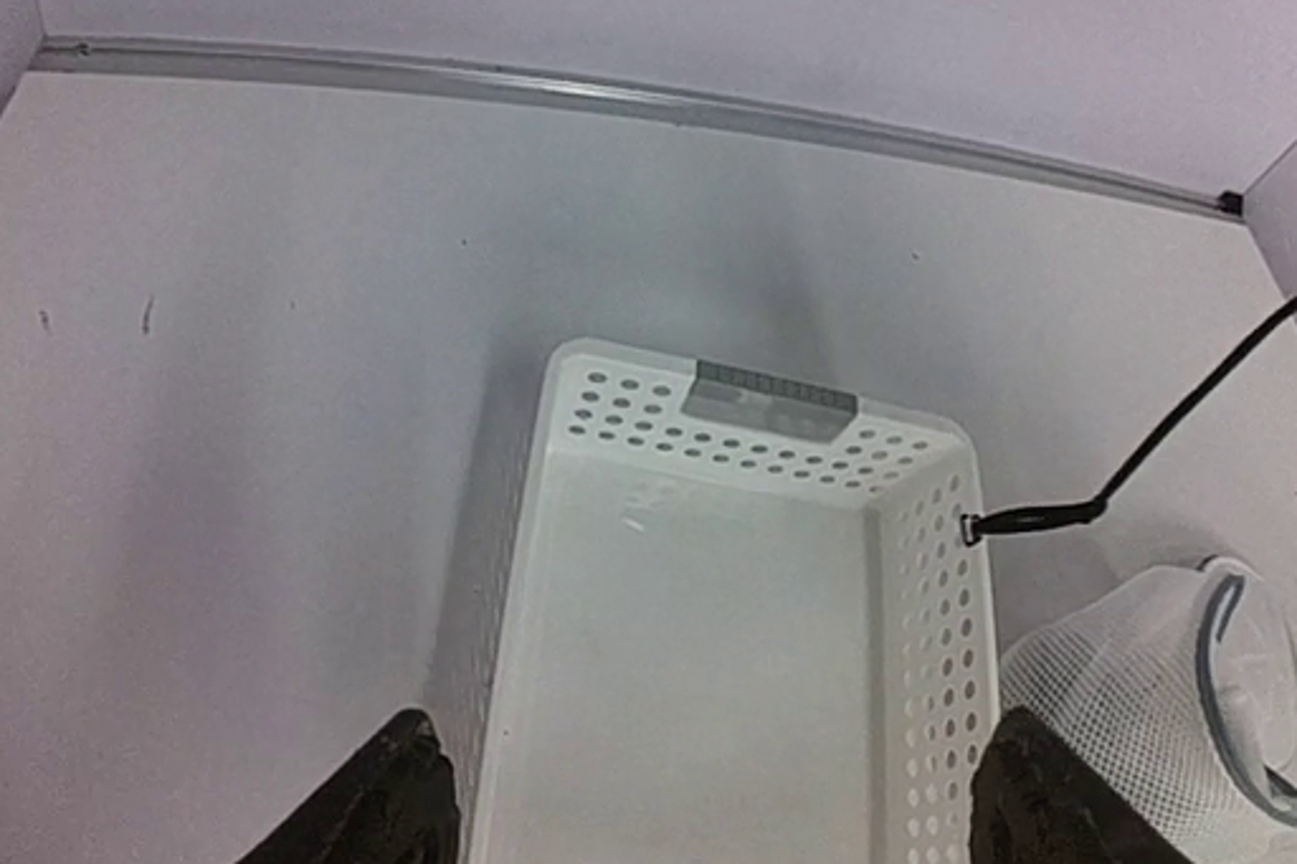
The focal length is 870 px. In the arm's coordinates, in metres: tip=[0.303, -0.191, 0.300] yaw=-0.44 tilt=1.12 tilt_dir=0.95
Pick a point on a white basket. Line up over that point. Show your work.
White basket: at (743, 715)
Where the gripper would land: (489, 832)
Error right in the picture ~ 0.116 m
Error up in the picture ~ 0.064 m
Picture right, in the arm's axes = (cos(yaw), sin(yaw)) = (cos(-0.44), sin(-0.44)) = (0.905, -0.426)
Picture up, in the arm's axes = (-sin(yaw), cos(yaw)) = (0.426, 0.905)
Move = error right * picture right + error up * picture up = 0.116 * (0.905, -0.426) + 0.064 * (0.426, 0.905) = (0.132, 0.009) m
Target = tip + move = (0.303, -0.191) + (0.132, 0.009) = (0.435, -0.182) m
Length of the move = sqrt(0.132**2 + 0.009**2) = 0.132 m
Lined up to begin with (within 0.02 m)? 0.132 >= 0.02, so no
